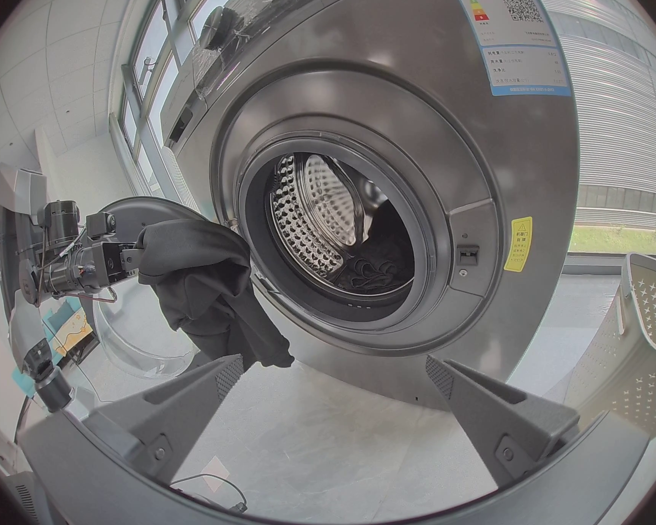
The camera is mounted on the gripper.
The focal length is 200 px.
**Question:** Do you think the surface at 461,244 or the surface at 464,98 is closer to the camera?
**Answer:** surface at 464,98

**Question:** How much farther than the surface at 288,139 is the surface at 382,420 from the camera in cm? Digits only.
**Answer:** 22.5

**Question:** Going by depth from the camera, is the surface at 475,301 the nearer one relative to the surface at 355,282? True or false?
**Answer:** true

